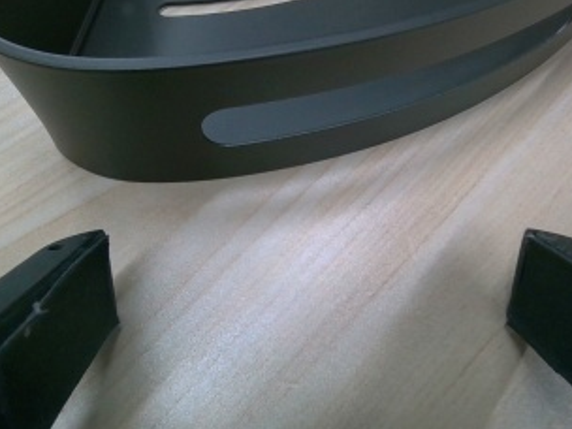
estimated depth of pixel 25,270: 7 cm
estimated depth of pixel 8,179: 12 cm
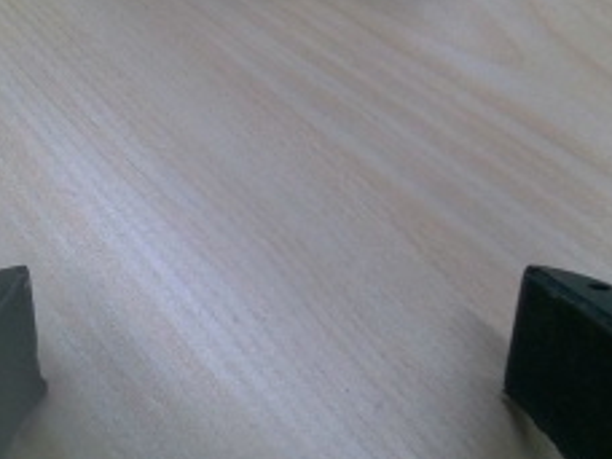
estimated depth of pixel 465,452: 10 cm
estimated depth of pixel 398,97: 14 cm
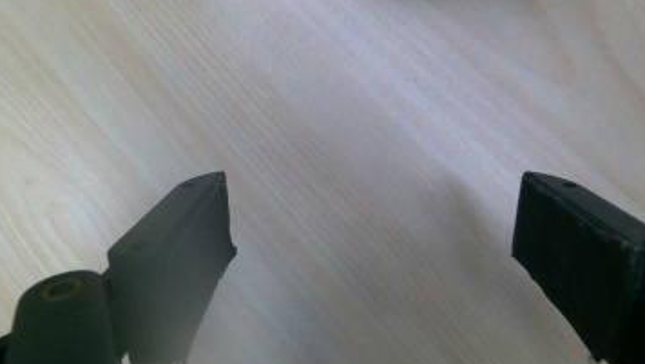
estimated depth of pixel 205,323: 15 cm
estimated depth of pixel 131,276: 7 cm
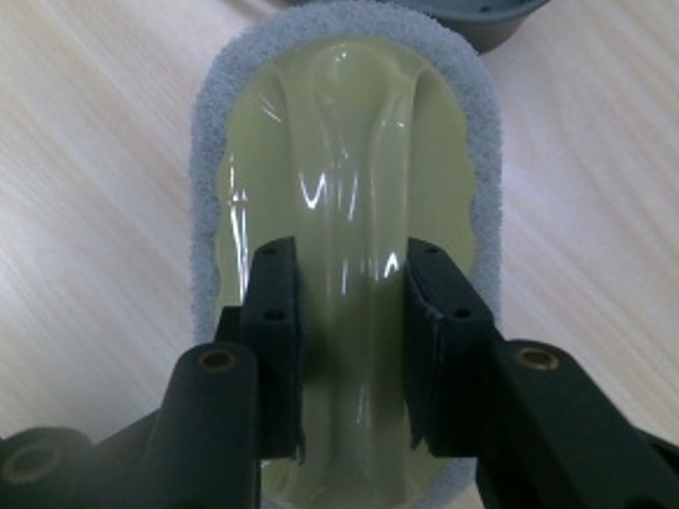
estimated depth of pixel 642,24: 20 cm
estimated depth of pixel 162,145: 20 cm
